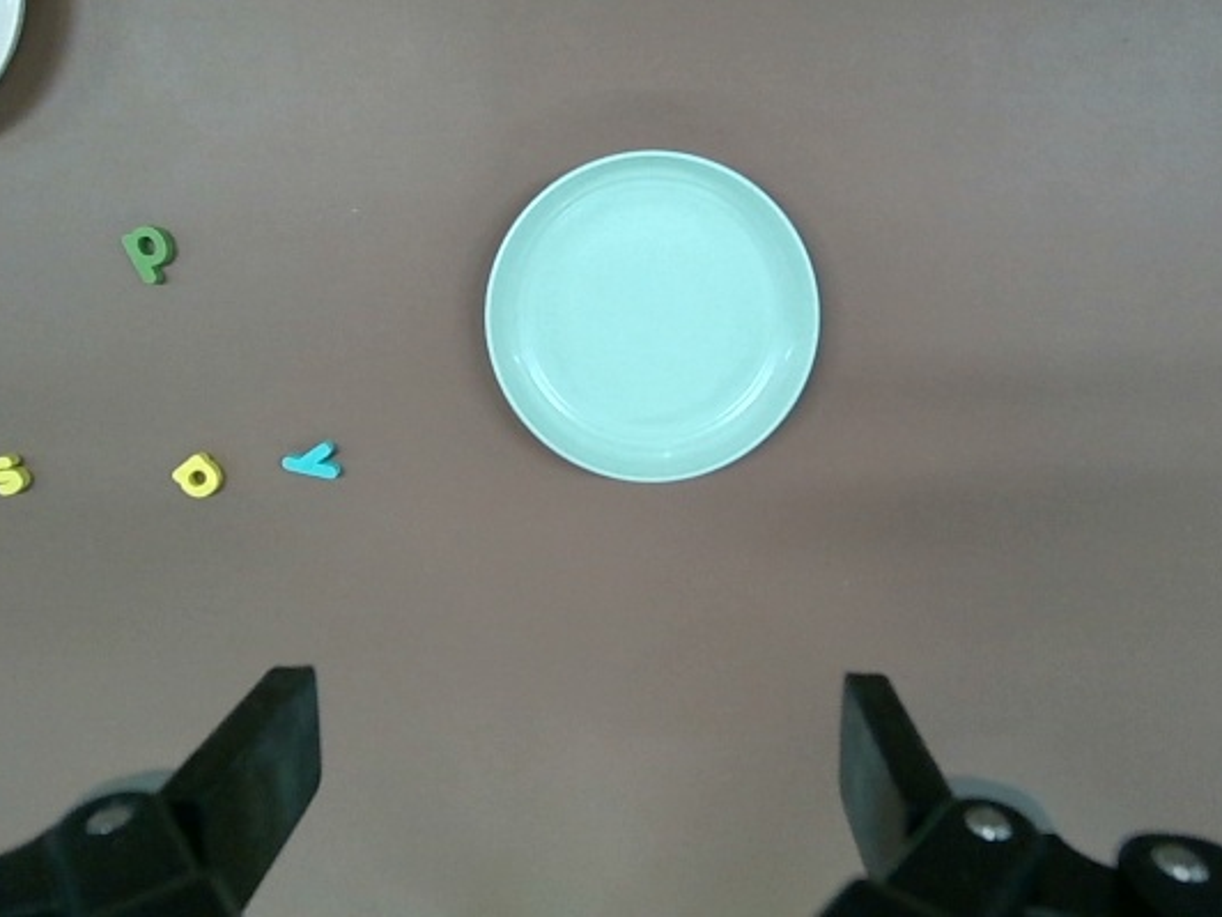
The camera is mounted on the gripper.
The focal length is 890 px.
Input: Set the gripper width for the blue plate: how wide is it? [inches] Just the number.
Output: 7.8
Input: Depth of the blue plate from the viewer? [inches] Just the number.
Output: 21.6
